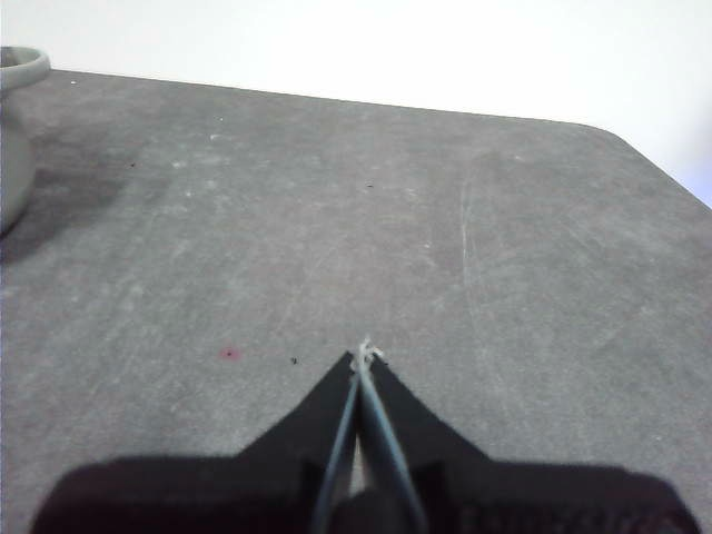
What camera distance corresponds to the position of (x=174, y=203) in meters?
0.419

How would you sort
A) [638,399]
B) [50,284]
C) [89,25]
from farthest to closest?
1. [89,25]
2. [50,284]
3. [638,399]

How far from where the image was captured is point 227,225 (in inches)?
15.76

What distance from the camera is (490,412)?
274mm

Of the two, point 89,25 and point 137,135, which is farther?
point 89,25

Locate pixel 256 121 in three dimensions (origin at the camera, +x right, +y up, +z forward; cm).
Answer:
(-13.1, 17.4, 60.9)

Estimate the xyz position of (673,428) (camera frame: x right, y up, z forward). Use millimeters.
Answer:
(172, -91, 280)

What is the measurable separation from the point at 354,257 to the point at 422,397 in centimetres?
14.0

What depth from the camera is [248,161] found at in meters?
0.507

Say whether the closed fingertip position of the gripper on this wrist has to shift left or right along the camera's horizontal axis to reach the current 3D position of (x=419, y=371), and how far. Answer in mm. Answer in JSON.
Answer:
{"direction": "right", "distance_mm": 32}

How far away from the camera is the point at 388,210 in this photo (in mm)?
456

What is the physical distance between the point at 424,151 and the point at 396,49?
18.7 cm

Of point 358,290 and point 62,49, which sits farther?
point 62,49

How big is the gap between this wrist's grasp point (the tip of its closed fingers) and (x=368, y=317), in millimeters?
194

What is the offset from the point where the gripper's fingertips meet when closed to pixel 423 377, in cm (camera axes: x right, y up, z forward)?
(3.4, -3.9, 15.5)

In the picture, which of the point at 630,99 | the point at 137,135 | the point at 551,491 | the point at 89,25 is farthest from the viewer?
the point at 630,99

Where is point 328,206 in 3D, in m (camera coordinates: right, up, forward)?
(-0.032, 0.053, 0.449)

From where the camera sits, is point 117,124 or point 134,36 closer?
point 117,124

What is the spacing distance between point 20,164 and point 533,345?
0.360 m

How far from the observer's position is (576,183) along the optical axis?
56.5 centimetres

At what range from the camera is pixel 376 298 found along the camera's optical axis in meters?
0.345

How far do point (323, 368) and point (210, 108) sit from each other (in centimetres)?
45.9

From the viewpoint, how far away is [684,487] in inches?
9.79

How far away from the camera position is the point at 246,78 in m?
0.702

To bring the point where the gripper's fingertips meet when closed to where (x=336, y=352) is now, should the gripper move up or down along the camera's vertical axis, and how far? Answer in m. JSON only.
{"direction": "down", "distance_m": 0.026}

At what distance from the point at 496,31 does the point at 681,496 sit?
23.86 inches
